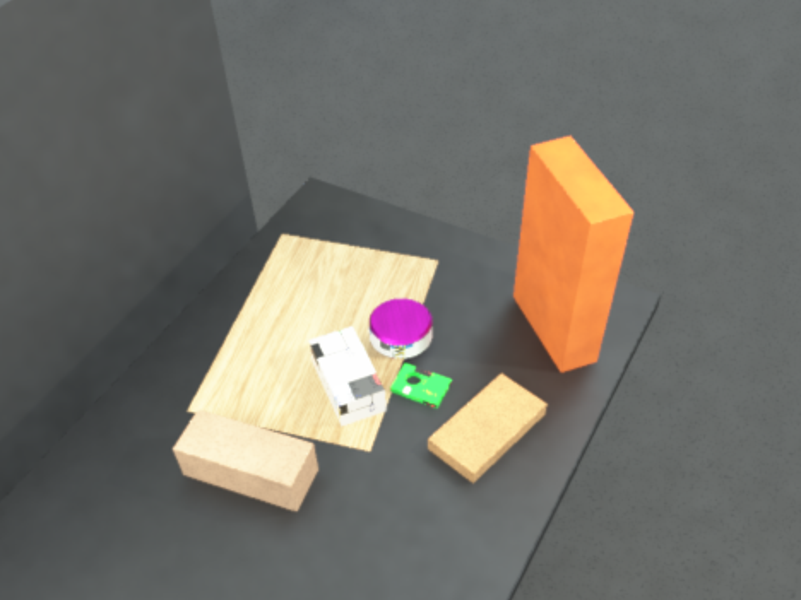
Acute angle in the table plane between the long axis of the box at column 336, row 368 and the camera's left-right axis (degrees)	68°
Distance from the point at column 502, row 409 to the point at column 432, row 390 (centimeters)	9.6 centimeters
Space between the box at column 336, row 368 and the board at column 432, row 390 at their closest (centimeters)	1.7 centimeters
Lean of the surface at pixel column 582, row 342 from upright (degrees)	0°
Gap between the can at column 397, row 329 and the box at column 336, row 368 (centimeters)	2.3 centimeters
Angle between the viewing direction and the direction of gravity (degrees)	44°
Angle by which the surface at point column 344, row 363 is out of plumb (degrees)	90°
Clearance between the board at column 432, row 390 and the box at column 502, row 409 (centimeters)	3.3 centimeters
